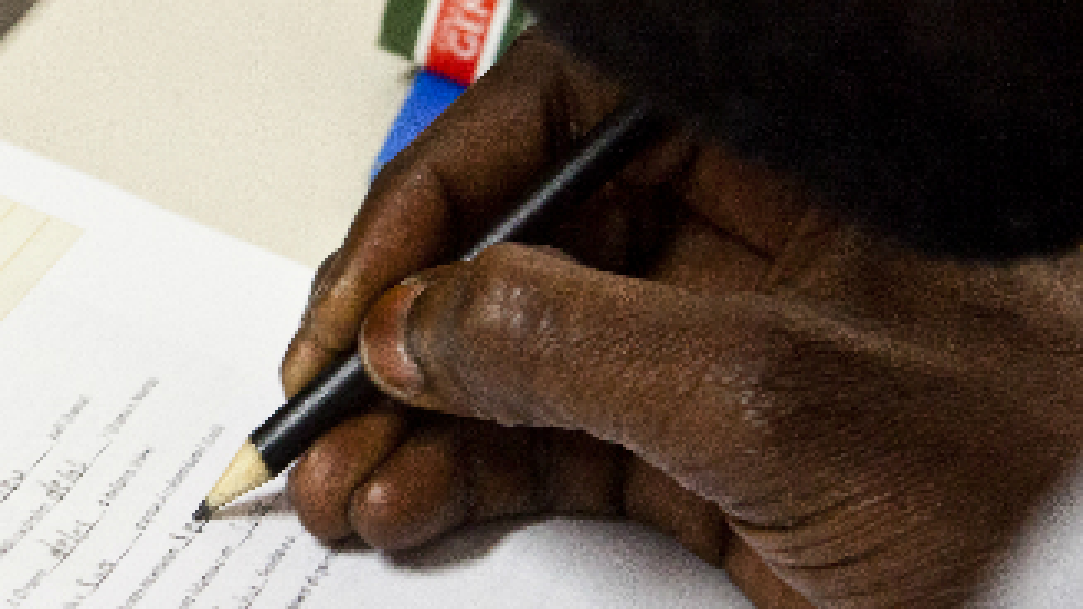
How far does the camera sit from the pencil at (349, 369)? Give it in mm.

414 millimetres

